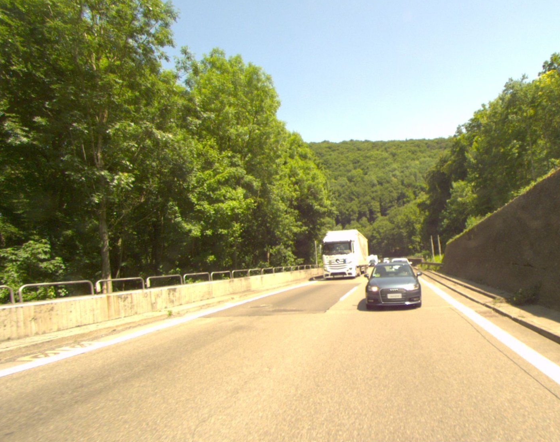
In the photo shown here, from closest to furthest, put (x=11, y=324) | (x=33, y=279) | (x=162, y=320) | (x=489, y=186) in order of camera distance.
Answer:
(x=11, y=324) → (x=162, y=320) → (x=33, y=279) → (x=489, y=186)

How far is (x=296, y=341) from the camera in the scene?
7570 millimetres

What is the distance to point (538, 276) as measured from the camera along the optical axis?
8.38m

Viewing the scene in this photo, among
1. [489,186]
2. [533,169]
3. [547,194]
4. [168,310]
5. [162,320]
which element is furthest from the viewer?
[489,186]

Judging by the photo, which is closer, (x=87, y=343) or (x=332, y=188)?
(x=87, y=343)

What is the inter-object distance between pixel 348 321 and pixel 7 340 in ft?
23.0

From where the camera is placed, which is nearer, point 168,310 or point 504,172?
point 168,310

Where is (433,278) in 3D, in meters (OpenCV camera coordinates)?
(9.88, 3.61, 21.45)

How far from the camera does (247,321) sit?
35.3ft

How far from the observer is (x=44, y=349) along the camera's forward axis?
837 centimetres

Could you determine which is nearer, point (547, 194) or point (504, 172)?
point (547, 194)

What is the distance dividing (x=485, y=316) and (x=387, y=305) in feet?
12.2

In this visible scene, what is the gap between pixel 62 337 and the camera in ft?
31.3

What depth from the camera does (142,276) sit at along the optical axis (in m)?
31.8

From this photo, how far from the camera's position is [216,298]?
54.5 ft

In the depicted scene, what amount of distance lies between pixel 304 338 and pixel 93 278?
16691mm

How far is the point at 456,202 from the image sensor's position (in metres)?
71.1

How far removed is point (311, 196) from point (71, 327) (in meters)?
37.6

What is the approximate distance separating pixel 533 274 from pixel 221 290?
503 inches

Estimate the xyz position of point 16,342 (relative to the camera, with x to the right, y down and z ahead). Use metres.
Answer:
(-5.04, 2.53, 8.75)

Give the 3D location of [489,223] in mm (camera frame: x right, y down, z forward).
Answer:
(9876, -7, 15420)

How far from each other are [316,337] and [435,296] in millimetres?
7102

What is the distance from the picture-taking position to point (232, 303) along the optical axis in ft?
53.2
